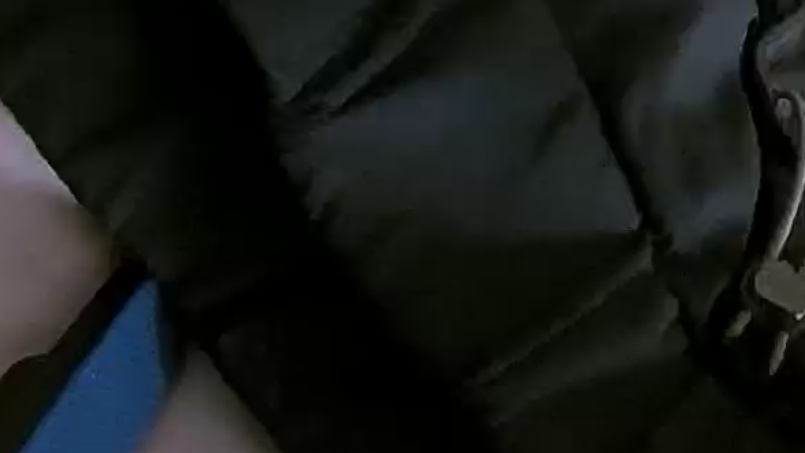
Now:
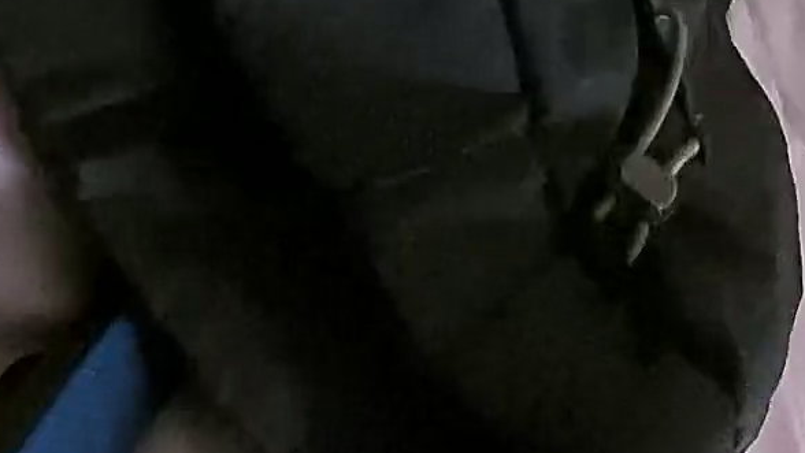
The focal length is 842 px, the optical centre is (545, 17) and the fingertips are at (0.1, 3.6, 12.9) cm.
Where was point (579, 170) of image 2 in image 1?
[712, 292]
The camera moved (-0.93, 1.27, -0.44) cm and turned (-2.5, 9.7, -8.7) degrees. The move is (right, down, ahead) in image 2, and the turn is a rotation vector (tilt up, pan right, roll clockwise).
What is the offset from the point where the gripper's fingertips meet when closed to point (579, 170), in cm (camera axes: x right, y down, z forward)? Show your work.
In image 1: (712, 292)
Lens distortion: too large to triangulate
Depth: about 12.4 cm
Right of the camera = (x - centre x) * depth / focal length = (579 - 545) * 12.4 / 842 = 0.5 cm
Down from the camera = (y - centre y) * depth / focal length = (170 - 17) * 12.4 / 842 = 2.3 cm
From the fingertips = (right, down, depth) - fingertips = (0.5, 2.3, 12.4) - (0.1, 3.6, 12.9) = (0.4, -1.3, -0.5) cm
Between the fingers? maybe
